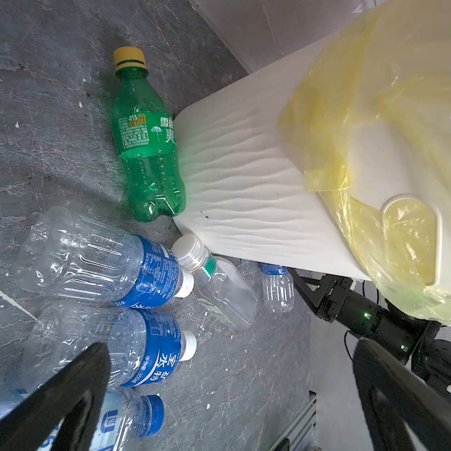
Operator: vertically in the picture, does the blue label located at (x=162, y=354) go down or up to reach the green bottle?
Robot: Up.
Operator: Is the green bottle less than 40 mm wide from edge to edge? (Y/N)
Robot: N.
Operator: To reach the blue label, which vertical direction in the picture must the yellow cap located at (x=126, y=55) travel?
Robot: Down.
